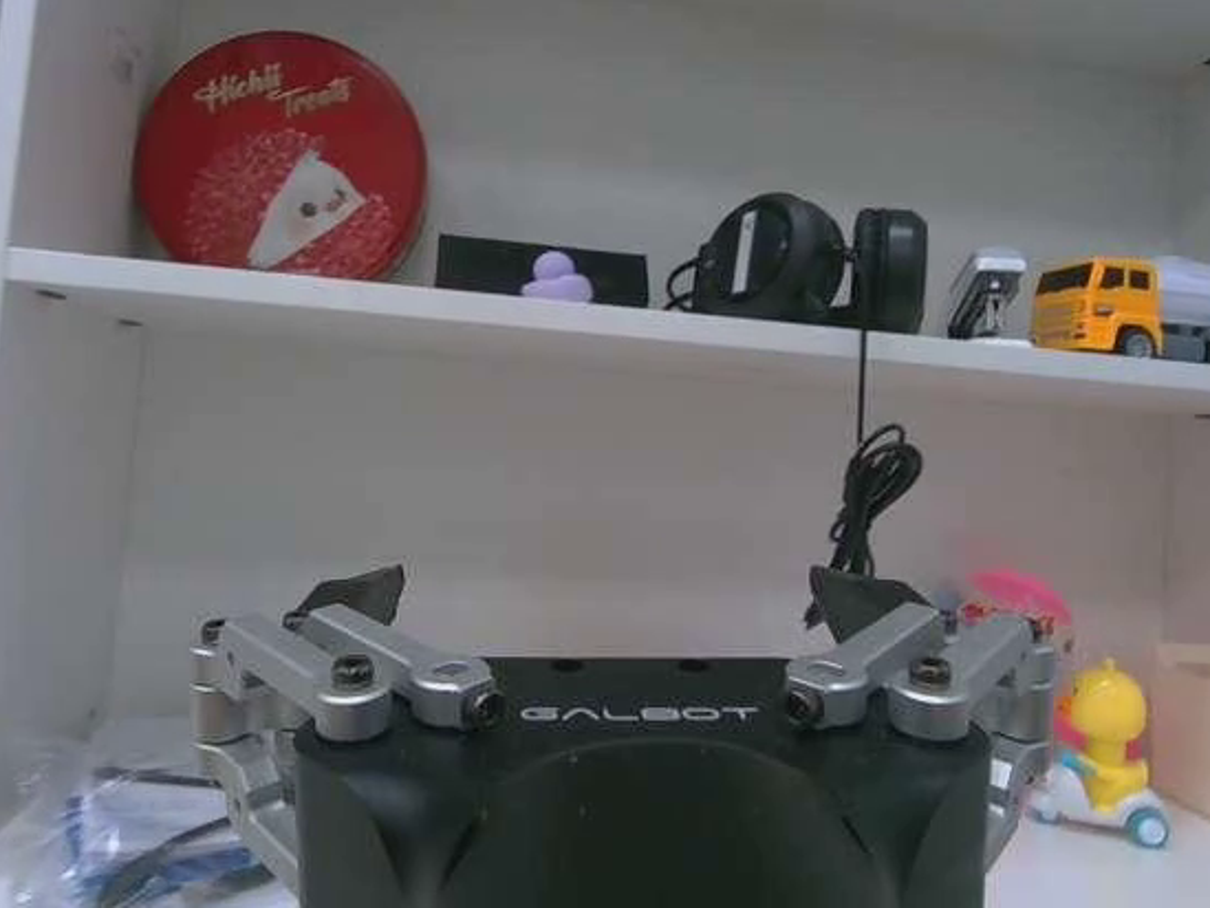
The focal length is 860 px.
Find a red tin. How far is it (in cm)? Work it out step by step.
Pixel: (281, 155)
Edges: (137, 138), (425, 165)
Span in the image = sqrt((425 - 137)^2 + (165 - 138)^2) = 289 px
True span: about 21.5 cm
Distance = focal length * true span / span in the image = 860 * 21.5 / 289 = 64.0 cm
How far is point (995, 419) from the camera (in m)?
0.81
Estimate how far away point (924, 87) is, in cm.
82.5
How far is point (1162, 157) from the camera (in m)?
0.86
